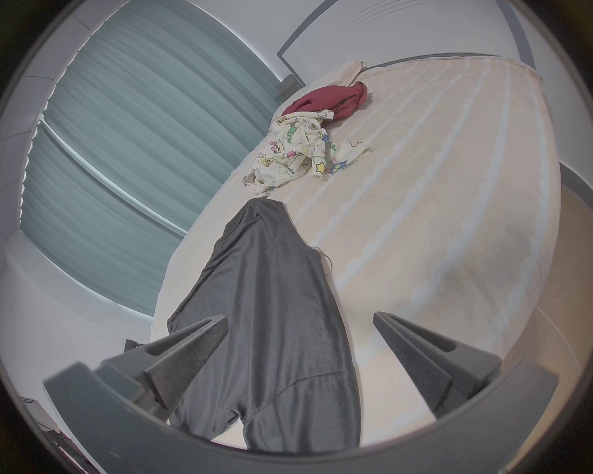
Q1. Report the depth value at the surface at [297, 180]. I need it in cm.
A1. ~37.7 centimetres

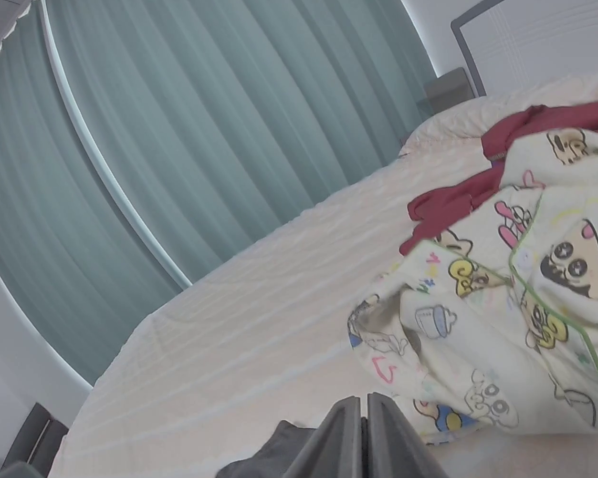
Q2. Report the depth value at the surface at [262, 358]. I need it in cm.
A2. ~31.0 centimetres

